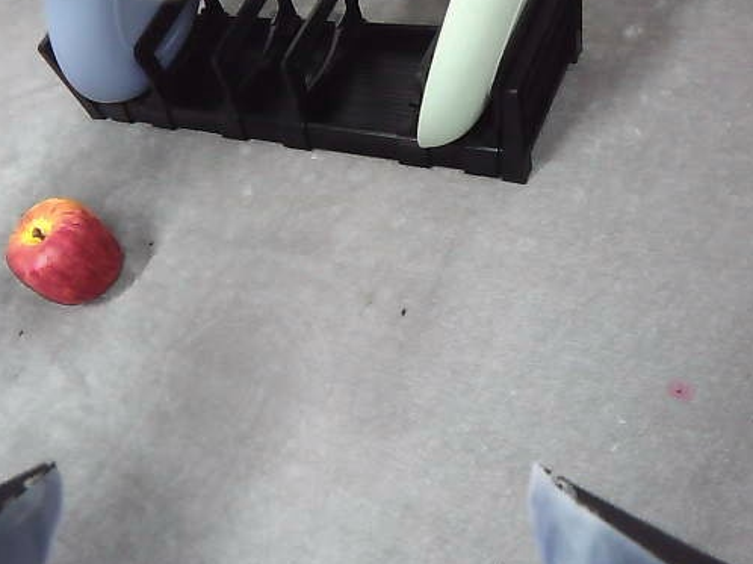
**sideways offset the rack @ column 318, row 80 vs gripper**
Best guess: 6mm to the right.

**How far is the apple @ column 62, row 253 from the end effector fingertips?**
387mm, roughly.

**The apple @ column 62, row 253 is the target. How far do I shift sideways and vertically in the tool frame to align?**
Move 170mm to the left and 35mm down.

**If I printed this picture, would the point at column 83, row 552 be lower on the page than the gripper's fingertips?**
Yes.

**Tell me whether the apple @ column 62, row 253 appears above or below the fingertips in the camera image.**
The apple @ column 62, row 253 appears above the fingertips in the camera image.

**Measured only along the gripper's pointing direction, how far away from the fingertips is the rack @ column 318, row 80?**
Roughly 427mm.

